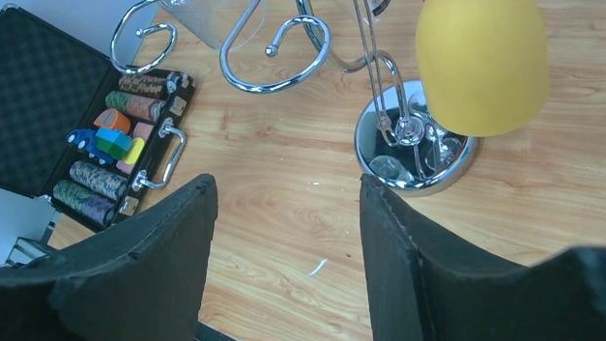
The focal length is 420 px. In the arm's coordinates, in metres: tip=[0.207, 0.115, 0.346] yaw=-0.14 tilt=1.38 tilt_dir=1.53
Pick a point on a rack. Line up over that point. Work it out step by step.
Rack: at (416, 156)
Going straight down, the gripper lands at: (451, 291)
Error right in the picture ≈ -0.012 m
Error up in the picture ≈ 0.143 m
Picture right, in the arm's axes = (cos(yaw), sin(yaw)) = (cos(-0.14), sin(-0.14)) = (0.990, -0.140)
Picture up, in the arm's axes = (-sin(yaw), cos(yaw)) = (0.140, 0.990)
Move = error right · picture right + error up · picture up = -0.012 · (0.990, -0.140) + 0.143 · (0.140, 0.990) = (0.008, 0.143) m
Target = tip + move = (0.207, 0.115) + (0.008, 0.143) = (0.215, 0.258) m
Length of the move = √(0.008² + 0.143²) = 0.143 m
Lined up already (within 0.02 m)? 0.143 ≥ 0.02, so no
